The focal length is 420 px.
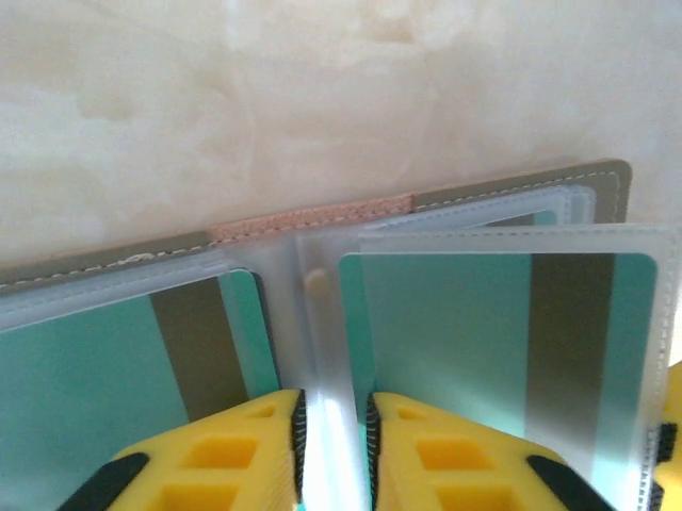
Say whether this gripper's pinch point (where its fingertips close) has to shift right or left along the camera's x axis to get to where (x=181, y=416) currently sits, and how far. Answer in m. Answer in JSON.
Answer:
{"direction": "left", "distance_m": 0.032}

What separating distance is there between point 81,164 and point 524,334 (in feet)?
0.29

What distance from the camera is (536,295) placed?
0.07 m

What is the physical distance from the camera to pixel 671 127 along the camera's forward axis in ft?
0.37

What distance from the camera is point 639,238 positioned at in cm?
6.4

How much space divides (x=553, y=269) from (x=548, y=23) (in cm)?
6.0

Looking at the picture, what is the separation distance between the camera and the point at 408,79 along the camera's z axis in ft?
0.29

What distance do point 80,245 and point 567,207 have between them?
0.11 m

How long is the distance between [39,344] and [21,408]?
0.01 m

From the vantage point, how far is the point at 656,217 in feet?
0.40

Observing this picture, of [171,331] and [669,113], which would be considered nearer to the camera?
[171,331]

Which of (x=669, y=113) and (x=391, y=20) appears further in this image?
(x=669, y=113)

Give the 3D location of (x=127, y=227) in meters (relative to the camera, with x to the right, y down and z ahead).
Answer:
(-0.040, -0.006, 0.081)

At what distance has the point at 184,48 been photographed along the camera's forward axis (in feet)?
0.25

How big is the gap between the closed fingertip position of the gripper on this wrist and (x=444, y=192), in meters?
0.06

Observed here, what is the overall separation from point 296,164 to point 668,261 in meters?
0.07

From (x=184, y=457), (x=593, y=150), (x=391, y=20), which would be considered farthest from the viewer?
(x=593, y=150)

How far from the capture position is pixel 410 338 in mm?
86

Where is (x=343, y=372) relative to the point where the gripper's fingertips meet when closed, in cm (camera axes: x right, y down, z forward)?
(0.1, -0.8, 0.2)

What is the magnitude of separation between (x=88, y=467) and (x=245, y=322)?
0.138 feet

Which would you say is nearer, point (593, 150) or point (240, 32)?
point (240, 32)

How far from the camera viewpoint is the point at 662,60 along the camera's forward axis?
106mm

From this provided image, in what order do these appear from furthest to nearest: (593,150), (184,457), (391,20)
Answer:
(593,150) > (391,20) > (184,457)

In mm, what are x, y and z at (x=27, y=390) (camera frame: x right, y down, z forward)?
(-56, 24, 76)

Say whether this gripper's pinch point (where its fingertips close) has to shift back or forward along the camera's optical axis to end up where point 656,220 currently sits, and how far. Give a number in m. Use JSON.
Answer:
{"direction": "forward", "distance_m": 0.028}

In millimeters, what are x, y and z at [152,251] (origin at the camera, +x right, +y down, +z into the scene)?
(-36, -1, 83)

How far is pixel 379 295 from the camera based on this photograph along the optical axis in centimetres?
8.5
